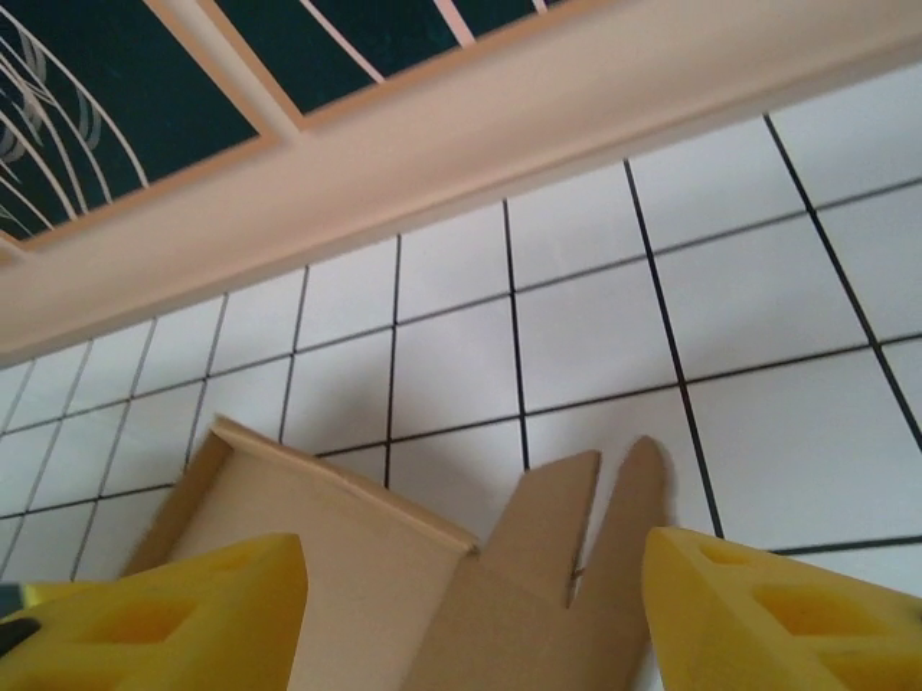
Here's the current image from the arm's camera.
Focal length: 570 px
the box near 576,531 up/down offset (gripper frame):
0.16 m down
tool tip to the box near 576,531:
0.24 m
